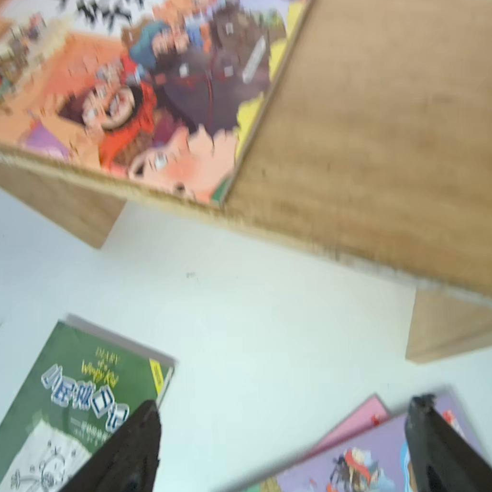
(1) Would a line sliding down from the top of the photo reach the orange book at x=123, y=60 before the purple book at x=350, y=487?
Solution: yes
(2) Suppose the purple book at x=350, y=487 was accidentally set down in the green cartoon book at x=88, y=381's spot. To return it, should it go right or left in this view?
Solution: right
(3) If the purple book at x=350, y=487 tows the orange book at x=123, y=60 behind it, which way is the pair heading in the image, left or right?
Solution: right
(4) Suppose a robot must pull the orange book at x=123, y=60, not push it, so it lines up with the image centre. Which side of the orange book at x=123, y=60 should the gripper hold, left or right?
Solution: right
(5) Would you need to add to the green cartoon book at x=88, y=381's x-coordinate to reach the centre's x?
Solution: yes
